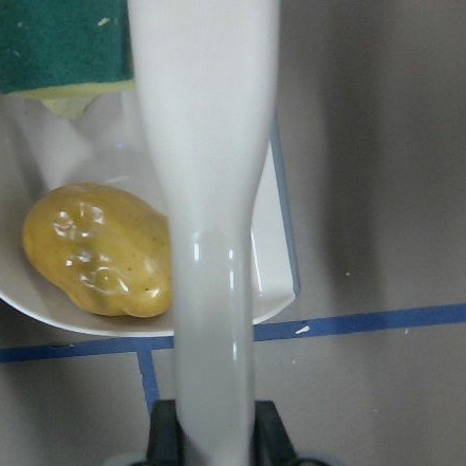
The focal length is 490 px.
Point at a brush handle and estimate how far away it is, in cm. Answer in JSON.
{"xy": [206, 202], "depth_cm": 13.1}
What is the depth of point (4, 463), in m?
0.36
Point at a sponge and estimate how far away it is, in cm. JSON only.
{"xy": [59, 48], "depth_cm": 17.7}
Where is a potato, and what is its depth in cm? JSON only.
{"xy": [101, 265], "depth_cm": 25.1}
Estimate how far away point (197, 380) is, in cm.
13.3
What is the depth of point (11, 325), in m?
0.33
